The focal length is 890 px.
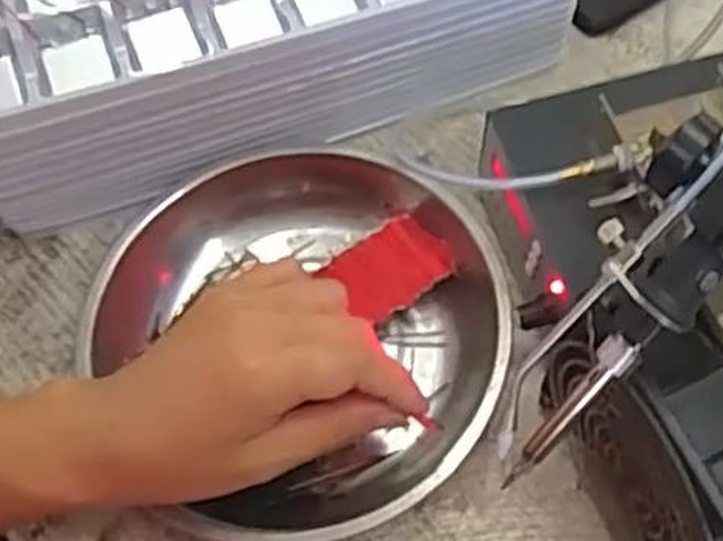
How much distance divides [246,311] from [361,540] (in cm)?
12.2

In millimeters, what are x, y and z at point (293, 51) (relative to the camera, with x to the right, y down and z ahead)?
(-31, -103, 419)

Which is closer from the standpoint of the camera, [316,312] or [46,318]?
[316,312]

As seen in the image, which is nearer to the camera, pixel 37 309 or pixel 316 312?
pixel 316 312

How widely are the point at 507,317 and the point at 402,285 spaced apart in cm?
5.7

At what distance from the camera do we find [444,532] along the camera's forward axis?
0.408 metres

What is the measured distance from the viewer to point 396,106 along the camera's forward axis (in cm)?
48.6

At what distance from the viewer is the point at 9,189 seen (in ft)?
1.425

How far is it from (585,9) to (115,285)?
0.305m

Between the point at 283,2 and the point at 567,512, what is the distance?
0.268 metres

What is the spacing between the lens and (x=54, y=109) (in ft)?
1.312

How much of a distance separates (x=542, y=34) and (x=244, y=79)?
169 mm

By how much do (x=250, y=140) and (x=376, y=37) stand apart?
0.277 ft

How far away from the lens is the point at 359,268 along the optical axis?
443 millimetres

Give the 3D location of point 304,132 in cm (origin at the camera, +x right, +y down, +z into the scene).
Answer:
(-2.9, -7.3, 47.4)

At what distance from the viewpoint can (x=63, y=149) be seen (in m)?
0.425

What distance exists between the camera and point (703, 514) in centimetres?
29.9

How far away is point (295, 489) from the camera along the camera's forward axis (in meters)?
0.414

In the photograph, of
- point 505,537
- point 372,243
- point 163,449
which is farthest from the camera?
point 372,243

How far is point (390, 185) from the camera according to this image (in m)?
0.454

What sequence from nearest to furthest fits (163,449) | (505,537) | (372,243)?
(163,449) → (505,537) → (372,243)

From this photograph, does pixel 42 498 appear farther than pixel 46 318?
No

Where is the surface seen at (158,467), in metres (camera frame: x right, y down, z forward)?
(-0.071, 0.070, 0.352)
